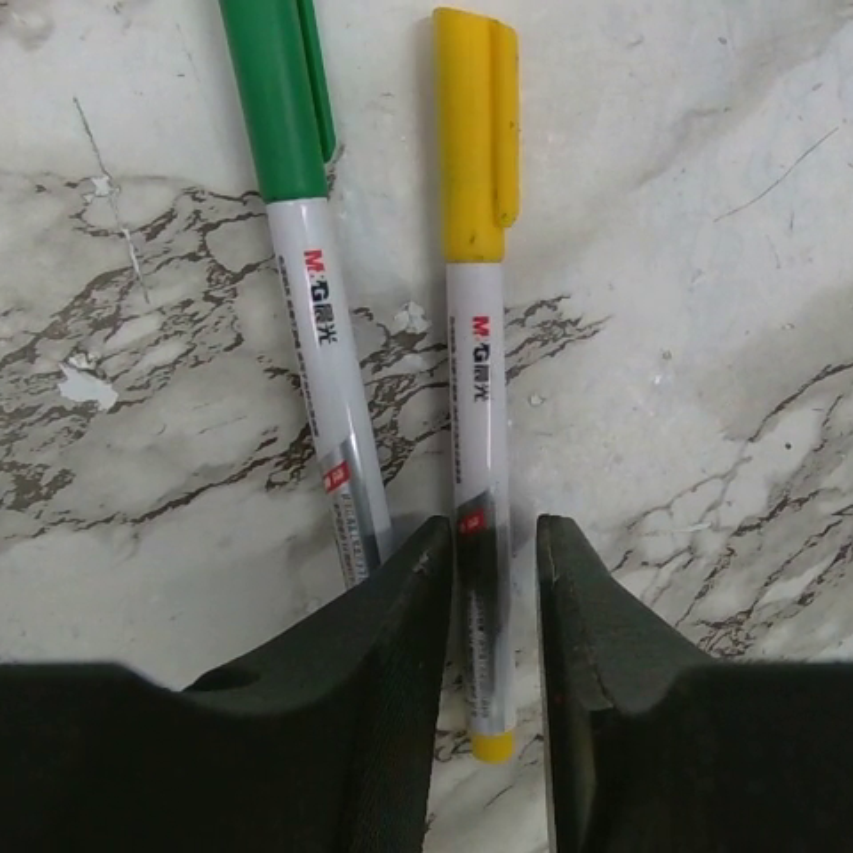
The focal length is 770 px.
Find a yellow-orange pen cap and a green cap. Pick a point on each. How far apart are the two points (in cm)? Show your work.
Yellow-orange pen cap: pixel (477, 39), depth ≈ 12.6 cm
Green cap: pixel (297, 151), depth ≈ 12.0 cm
Difference in the image plane ≈ 3.4 cm
Depth difference = 12.6 − 12.0 = 0.6 cm
Total distance = √(difference in the image plane² + depth difference²) = √(3.4² + 0.6²) = 3.5 cm
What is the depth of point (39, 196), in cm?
11.8
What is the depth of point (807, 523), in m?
0.184
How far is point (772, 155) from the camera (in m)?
0.160
